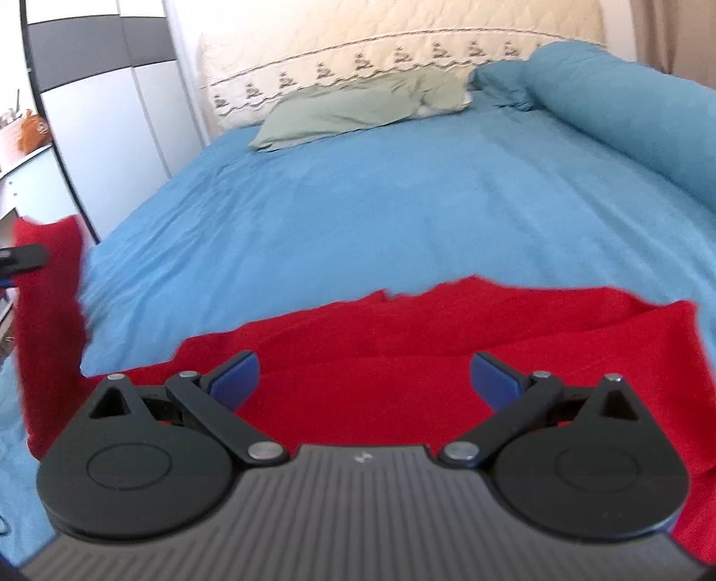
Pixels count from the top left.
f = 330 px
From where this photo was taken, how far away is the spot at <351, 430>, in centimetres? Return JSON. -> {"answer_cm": 20.9}
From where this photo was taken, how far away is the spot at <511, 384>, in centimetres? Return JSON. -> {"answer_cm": 9.7}
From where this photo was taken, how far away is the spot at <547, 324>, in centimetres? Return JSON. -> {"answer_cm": 24.6}
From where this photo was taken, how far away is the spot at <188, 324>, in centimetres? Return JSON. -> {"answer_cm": 35.1}
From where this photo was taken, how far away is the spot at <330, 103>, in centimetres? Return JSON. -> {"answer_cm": 90.5}
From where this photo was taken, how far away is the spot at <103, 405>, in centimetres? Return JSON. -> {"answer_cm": 6.6}
